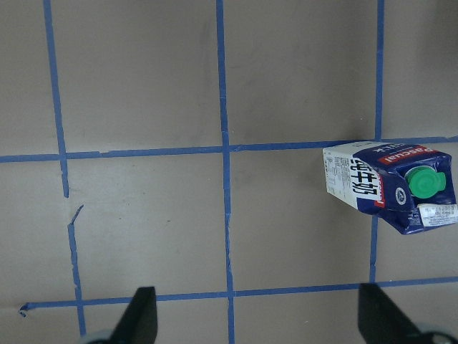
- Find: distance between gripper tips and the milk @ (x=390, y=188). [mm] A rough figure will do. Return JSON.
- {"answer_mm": 257}
